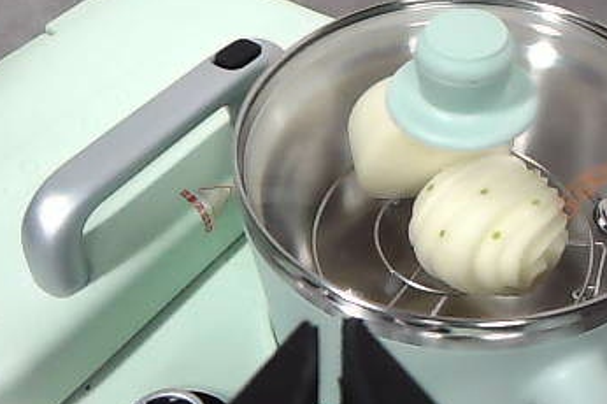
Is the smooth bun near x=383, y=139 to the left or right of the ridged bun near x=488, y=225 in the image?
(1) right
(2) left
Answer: (2) left
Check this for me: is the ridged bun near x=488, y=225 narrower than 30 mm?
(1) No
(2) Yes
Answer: (1) No
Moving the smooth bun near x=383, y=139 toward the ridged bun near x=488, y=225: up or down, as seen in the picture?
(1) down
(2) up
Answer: (1) down
